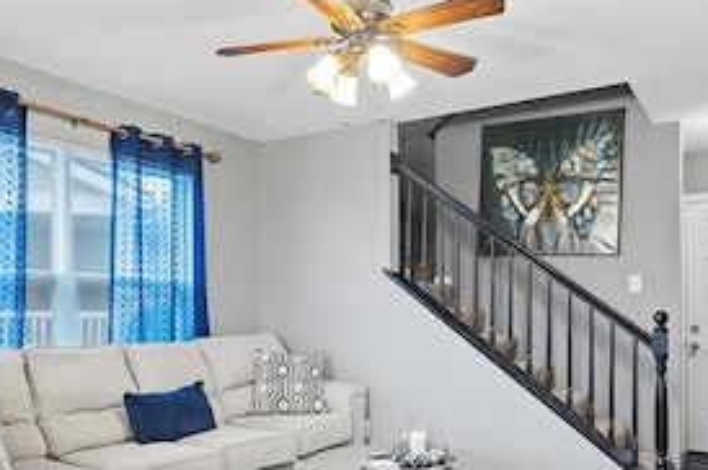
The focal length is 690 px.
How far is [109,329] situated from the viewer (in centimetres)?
393

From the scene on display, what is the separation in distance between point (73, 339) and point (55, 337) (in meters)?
0.11

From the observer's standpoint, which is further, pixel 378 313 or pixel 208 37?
pixel 378 313

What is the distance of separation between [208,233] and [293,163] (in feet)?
2.75

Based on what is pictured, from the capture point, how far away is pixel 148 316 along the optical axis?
4156 millimetres

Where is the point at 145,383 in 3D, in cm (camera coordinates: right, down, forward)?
(-118, 85, 373)

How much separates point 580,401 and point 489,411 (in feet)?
2.17

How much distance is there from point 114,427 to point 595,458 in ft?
8.58

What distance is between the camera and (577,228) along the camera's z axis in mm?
5107

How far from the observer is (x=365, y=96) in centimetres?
437

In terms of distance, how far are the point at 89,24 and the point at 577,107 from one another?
3432mm

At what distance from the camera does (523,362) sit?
4.77 meters

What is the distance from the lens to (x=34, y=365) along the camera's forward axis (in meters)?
3.26

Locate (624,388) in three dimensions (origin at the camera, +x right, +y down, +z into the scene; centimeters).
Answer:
(184, 109, 478)

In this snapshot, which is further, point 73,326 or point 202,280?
point 202,280

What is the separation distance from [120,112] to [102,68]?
0.50 m

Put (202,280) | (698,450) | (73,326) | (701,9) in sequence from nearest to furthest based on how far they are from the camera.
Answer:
(701,9)
(73,326)
(202,280)
(698,450)

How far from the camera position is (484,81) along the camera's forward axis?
4101 millimetres

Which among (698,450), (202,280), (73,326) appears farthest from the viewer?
(698,450)

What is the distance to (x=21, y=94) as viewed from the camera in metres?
3.65

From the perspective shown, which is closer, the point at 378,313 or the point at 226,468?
the point at 226,468

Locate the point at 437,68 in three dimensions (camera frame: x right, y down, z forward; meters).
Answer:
(0.33, -0.66, 3.01)

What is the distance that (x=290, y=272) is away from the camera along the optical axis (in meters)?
5.07
